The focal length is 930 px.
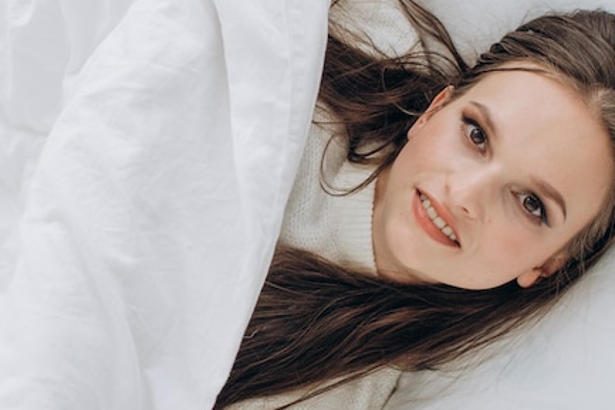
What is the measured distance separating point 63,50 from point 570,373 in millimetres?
627

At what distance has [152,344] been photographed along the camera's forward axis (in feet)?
2.80

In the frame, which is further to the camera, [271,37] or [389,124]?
[389,124]

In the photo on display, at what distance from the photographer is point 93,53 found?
0.96 metres

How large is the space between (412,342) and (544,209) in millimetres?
250

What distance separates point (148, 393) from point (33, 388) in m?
0.12

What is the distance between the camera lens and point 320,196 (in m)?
1.08

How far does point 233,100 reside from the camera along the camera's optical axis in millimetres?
878

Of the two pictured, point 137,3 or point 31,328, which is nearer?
point 31,328

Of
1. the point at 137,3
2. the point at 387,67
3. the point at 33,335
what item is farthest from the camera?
the point at 387,67

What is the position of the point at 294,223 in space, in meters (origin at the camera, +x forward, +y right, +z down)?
(1.07, -0.01, 0.02)

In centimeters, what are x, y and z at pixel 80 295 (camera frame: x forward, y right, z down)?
(80, -20, 8)

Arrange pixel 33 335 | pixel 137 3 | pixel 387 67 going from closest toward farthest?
pixel 33 335 → pixel 137 3 → pixel 387 67

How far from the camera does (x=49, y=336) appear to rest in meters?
0.78

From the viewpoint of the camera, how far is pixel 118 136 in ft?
2.79

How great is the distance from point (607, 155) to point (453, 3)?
28 centimetres

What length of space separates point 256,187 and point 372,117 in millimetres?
297

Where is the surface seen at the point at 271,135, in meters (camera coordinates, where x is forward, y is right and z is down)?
(0.86, -0.03, -0.06)

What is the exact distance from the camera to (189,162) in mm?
883

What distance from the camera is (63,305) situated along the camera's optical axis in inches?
31.2

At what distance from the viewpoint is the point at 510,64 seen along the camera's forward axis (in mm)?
1005

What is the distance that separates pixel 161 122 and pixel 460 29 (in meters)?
0.43

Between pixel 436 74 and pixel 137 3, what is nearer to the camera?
pixel 137 3
